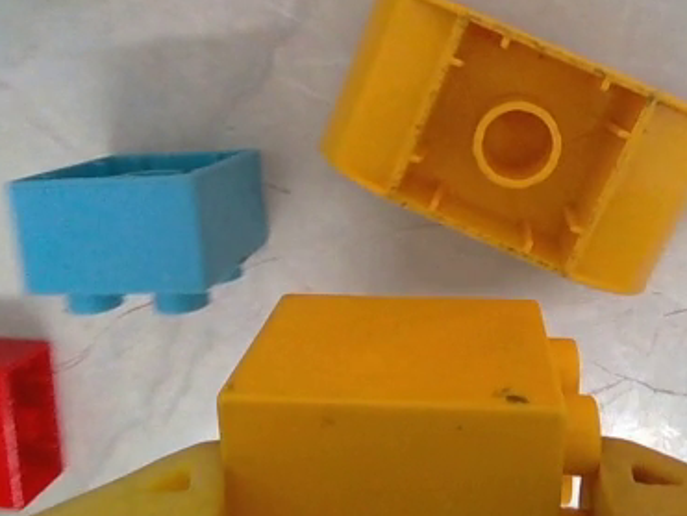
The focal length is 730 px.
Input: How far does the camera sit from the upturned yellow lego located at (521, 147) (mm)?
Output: 113 mm
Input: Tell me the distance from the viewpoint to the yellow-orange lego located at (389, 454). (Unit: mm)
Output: 78 mm
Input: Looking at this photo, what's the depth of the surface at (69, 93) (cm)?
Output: 14.6 cm
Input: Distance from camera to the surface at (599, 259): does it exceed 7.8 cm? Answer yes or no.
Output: yes
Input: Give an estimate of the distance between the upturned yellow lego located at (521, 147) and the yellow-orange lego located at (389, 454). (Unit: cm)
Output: 5.7 cm
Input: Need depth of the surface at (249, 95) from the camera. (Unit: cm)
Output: 13.9 cm
